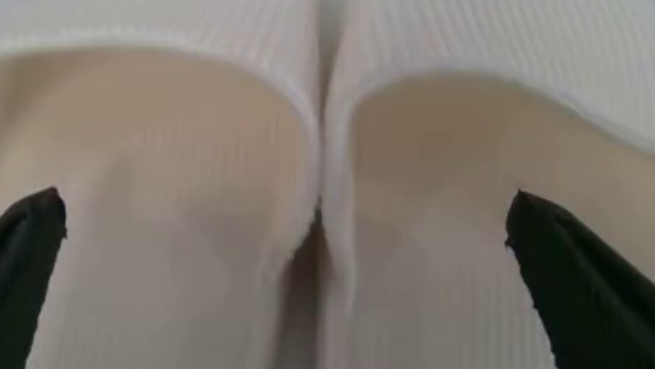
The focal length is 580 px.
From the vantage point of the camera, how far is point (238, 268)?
186mm

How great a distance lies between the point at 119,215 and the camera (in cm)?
18.9

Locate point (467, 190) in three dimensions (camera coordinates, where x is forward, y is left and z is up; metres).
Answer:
(0.203, -0.046, -0.002)

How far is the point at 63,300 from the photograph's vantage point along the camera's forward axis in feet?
0.56

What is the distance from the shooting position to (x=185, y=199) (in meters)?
0.20

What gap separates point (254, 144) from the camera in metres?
0.20

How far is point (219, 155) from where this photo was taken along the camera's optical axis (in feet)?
0.66

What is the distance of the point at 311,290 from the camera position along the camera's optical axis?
18.6cm

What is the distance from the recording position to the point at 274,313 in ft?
0.59

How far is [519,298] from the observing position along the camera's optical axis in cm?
19.2
